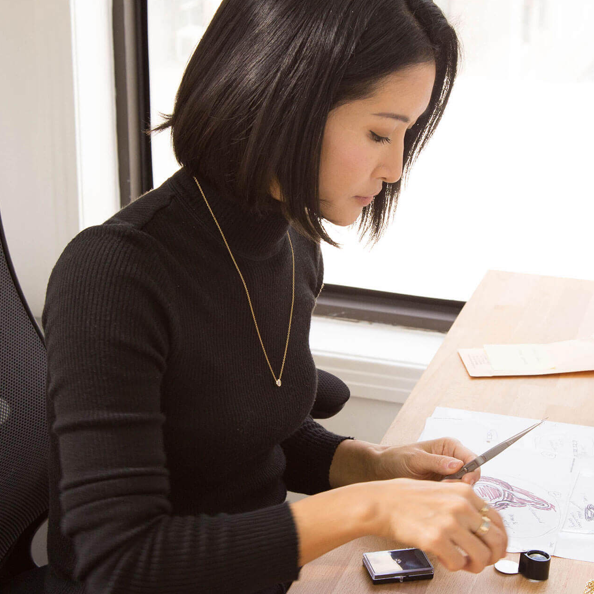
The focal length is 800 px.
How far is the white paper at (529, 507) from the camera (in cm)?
99.1
